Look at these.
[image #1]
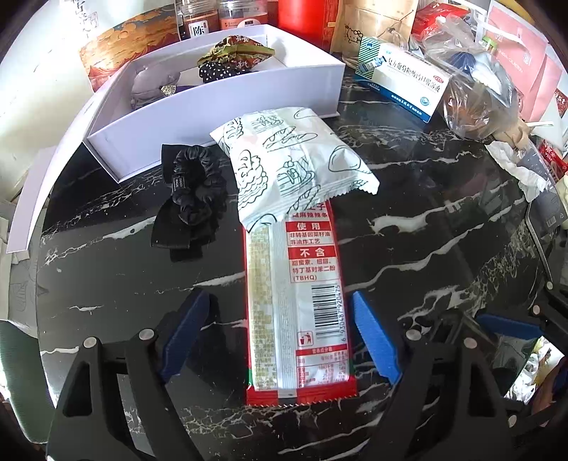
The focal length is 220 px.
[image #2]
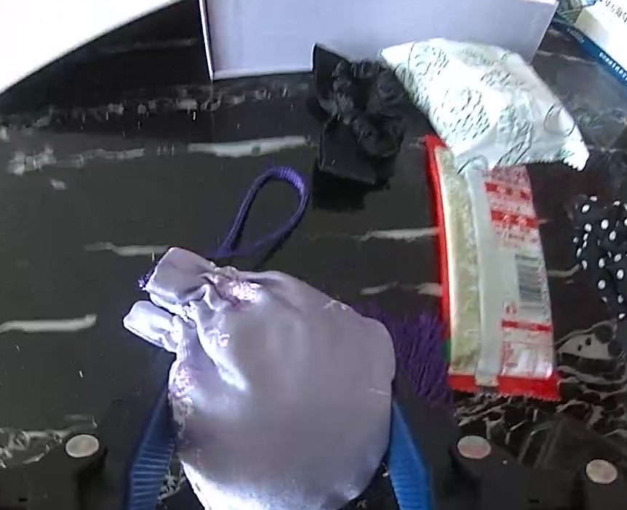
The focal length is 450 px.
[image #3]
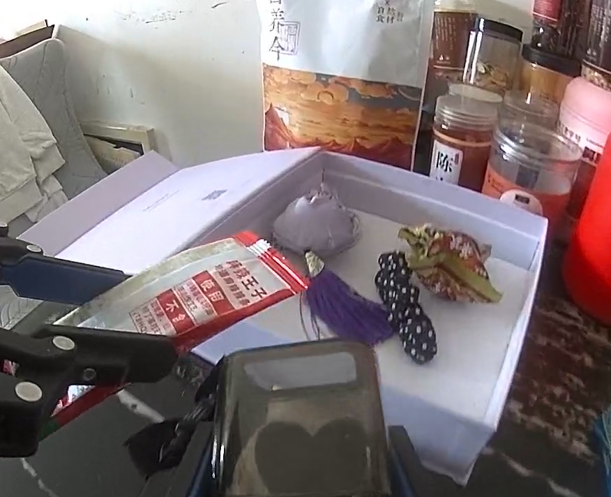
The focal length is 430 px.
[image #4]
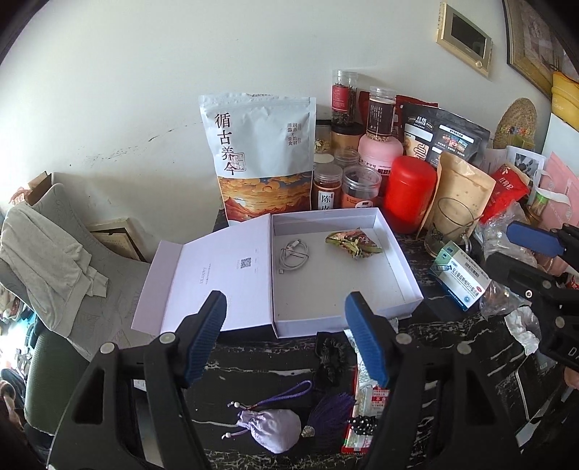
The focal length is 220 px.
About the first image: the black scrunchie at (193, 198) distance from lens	137mm.
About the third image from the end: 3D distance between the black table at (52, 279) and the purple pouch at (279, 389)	140mm.
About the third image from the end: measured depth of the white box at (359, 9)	221mm.
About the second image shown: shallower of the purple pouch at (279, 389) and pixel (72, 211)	The purple pouch at (279, 389).
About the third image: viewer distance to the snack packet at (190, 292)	169mm.
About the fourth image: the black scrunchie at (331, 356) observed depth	279mm.
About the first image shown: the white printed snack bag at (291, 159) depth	108mm.
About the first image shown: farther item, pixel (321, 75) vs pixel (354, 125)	Pixel (354, 125).
